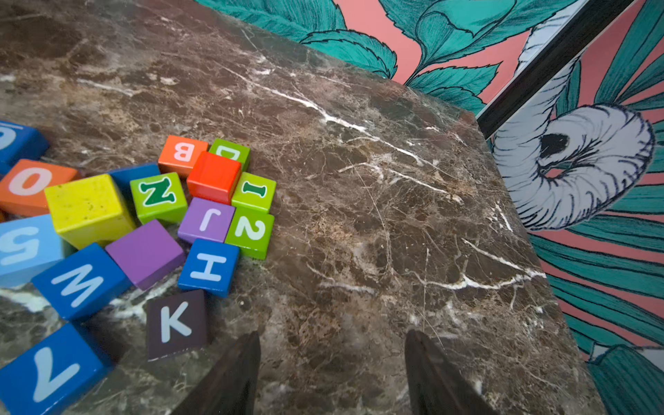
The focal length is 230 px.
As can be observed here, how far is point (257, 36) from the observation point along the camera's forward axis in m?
0.331

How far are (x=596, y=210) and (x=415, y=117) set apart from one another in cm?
25.3

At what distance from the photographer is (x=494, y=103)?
440 mm

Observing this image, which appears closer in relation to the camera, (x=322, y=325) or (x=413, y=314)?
(x=322, y=325)

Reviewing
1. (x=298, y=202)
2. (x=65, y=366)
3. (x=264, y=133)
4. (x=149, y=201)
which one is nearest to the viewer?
(x=65, y=366)

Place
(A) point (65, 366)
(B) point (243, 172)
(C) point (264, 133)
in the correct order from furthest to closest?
(C) point (264, 133) → (B) point (243, 172) → (A) point (65, 366)

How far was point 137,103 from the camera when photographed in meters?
0.214

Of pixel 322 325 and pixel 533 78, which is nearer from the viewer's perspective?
pixel 322 325

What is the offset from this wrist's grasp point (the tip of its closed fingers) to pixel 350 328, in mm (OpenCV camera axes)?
(16, 31, 82)

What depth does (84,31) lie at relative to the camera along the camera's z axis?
0.235 m

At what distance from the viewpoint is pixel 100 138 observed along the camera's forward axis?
0.186m

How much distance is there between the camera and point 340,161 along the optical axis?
0.862 feet

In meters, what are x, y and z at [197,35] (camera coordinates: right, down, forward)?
(-0.163, -0.206, 0.290)

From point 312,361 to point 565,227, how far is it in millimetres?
385

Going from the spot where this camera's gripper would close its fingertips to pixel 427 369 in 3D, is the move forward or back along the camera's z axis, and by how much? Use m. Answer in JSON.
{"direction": "back", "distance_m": 0.021}

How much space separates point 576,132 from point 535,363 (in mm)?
310

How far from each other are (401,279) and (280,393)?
0.418ft

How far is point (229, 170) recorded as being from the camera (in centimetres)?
17.5

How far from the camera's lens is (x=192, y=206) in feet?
0.547

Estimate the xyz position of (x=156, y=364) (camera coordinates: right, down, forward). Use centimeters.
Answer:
(-9.7, 8.0, 13.1)

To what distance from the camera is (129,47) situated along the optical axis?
243mm

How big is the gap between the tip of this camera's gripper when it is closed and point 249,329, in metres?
0.083

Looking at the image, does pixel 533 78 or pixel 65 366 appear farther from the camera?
pixel 533 78

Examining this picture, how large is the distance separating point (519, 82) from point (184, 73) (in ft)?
1.678

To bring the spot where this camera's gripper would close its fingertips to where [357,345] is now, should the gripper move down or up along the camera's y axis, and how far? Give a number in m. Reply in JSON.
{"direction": "down", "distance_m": 0.041}

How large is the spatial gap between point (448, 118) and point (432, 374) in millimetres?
416

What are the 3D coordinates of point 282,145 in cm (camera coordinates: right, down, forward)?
(-4.9, -6.6, 24.6)
